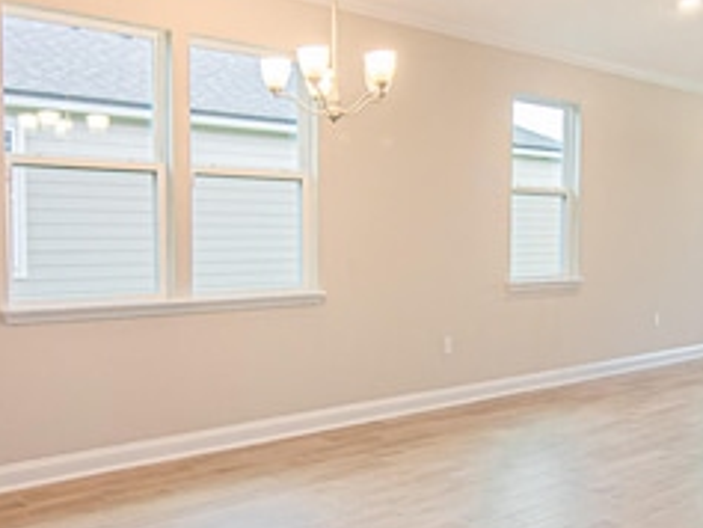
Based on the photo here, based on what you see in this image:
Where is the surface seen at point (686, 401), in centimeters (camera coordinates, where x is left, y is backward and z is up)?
(-245, -609, -101)

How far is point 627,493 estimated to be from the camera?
394cm

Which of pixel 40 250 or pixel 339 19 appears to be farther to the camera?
pixel 339 19

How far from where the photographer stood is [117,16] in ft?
14.6

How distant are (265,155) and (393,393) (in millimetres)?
1787

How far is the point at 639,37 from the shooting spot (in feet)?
20.9

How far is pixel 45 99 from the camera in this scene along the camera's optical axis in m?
4.32

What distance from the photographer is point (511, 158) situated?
6452 mm

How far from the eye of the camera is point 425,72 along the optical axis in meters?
5.82

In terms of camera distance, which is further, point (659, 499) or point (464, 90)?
point (464, 90)

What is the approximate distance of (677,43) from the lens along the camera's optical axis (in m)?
6.52

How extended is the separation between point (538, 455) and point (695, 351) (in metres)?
4.29

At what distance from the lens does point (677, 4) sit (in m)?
5.46

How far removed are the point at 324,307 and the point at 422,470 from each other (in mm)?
1319

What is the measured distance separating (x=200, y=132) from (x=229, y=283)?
85cm

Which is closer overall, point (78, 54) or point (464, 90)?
point (78, 54)

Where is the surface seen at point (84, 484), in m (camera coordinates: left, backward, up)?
(1.28, -4.19, -1.07)

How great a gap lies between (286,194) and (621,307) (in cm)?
364

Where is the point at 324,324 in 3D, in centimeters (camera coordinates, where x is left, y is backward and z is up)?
(15, -531, -38)

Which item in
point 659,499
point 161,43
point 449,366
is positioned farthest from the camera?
point 449,366

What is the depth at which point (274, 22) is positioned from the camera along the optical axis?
5.07 meters

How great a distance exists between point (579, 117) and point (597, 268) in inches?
49.8

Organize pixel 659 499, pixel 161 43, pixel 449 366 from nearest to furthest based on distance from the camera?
pixel 659 499, pixel 161 43, pixel 449 366
